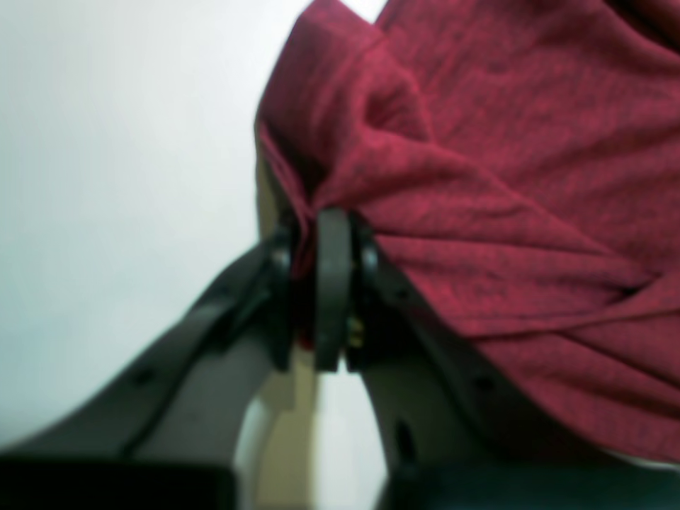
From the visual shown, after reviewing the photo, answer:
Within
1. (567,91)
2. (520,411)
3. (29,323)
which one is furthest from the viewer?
(567,91)

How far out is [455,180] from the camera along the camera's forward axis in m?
0.132

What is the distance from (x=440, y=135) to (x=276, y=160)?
58 millimetres

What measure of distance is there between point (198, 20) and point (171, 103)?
2.5 centimetres

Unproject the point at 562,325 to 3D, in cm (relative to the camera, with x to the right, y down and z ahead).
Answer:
(8.3, 2.7, 15.0)

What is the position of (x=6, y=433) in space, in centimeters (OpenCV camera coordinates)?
(-9.4, 5.0, 10.0)

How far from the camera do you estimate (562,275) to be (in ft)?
0.497

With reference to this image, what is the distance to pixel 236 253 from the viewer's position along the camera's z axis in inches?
4.51

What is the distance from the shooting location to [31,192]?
98 mm

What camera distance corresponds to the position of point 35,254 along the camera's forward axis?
9.9 cm

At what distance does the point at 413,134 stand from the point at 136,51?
0.085 metres

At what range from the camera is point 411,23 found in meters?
0.125

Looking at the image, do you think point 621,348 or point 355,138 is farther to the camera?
point 621,348

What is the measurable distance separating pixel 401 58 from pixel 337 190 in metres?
0.049

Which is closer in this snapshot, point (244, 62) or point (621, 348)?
point (244, 62)

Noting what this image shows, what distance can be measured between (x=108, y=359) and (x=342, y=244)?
7.5cm

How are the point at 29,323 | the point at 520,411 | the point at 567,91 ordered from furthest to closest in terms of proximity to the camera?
the point at 567,91 → the point at 29,323 → the point at 520,411

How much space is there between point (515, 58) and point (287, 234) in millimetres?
104

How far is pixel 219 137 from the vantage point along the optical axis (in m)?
0.111

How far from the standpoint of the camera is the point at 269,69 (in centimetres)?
11.3

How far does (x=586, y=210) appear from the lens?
0.154 meters

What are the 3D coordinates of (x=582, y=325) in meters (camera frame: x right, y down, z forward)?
(0.094, 0.027, 0.155)

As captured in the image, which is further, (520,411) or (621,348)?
(621,348)
